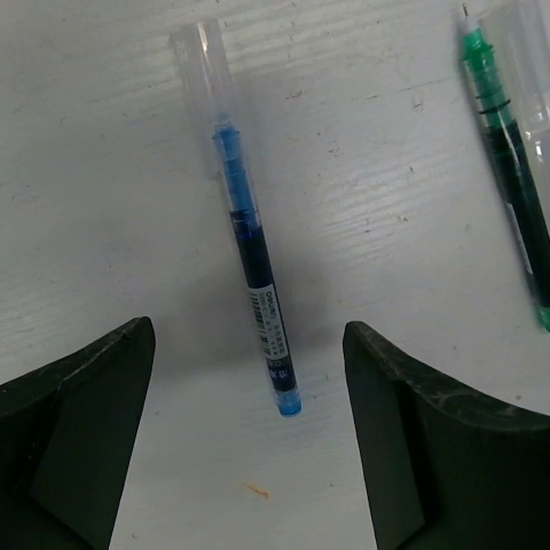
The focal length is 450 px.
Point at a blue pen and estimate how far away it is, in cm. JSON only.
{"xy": [196, 42], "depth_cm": 13.6}
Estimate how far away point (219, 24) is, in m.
0.14
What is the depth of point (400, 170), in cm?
15.4
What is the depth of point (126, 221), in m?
0.15
